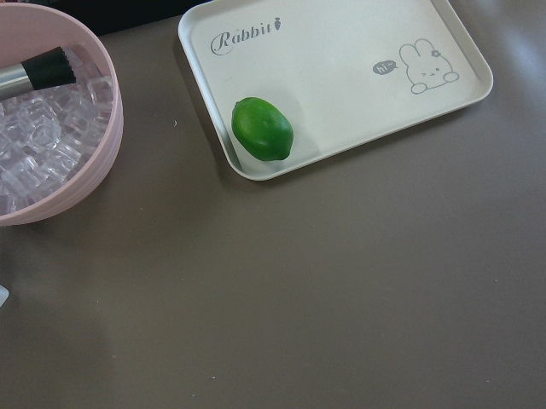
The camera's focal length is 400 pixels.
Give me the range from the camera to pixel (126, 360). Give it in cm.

35.2

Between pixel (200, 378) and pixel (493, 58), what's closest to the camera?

pixel (200, 378)

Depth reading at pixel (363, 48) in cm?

44.5

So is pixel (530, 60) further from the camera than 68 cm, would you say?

no

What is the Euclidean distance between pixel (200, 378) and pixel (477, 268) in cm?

27.8

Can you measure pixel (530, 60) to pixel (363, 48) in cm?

19.3

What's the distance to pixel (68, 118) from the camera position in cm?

34.7

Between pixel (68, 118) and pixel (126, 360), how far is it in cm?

21.9

